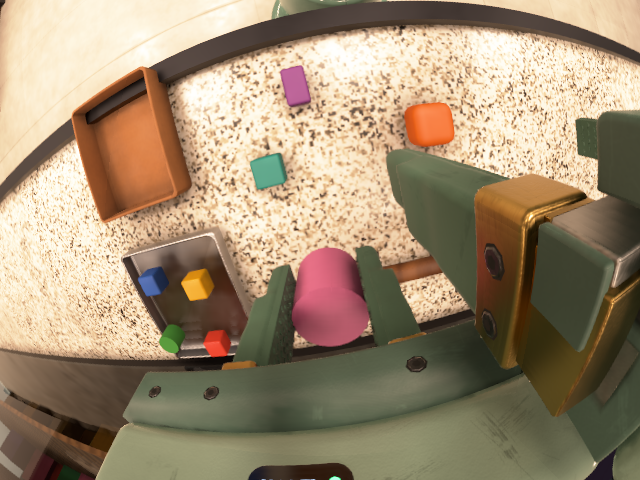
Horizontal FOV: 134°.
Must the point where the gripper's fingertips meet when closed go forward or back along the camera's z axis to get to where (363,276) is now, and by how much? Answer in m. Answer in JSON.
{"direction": "back", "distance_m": 0.034}

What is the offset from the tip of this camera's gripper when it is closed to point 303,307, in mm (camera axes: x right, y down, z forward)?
(-11, 13, -32)

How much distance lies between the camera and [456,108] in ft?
1.10

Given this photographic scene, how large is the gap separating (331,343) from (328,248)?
51mm

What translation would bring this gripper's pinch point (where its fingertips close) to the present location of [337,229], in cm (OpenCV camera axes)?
(2.2, -3.3, 25.3)

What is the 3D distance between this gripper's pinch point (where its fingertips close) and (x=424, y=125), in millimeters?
245

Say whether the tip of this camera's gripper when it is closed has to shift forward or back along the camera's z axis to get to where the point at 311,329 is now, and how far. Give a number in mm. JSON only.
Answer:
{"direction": "back", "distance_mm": 26}

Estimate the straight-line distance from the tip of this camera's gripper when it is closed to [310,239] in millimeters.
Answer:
260

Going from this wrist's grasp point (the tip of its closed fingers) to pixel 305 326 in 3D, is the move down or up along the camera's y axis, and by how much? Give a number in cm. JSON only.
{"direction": "down", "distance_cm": 2.3}

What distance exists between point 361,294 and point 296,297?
3.0cm

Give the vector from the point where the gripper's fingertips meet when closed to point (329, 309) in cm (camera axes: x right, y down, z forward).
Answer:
(0.1, 1.4, -3.1)

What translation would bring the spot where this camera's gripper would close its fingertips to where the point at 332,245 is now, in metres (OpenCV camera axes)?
(0.015, -0.009, 0.263)

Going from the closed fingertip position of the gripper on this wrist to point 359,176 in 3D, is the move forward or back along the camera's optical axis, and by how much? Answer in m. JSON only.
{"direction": "forward", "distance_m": 0.223}

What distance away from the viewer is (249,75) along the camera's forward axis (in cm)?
31.6

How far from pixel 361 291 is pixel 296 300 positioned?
1.19 inches

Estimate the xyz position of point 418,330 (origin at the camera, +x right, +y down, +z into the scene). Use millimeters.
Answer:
(31, 28, 79)

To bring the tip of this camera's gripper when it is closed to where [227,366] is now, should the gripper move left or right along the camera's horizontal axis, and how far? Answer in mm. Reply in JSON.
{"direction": "left", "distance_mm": 34}

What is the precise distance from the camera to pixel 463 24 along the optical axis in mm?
277

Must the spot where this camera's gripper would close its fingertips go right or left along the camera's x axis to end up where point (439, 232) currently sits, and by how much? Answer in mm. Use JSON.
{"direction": "right", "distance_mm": 21}

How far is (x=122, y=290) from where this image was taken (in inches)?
17.55
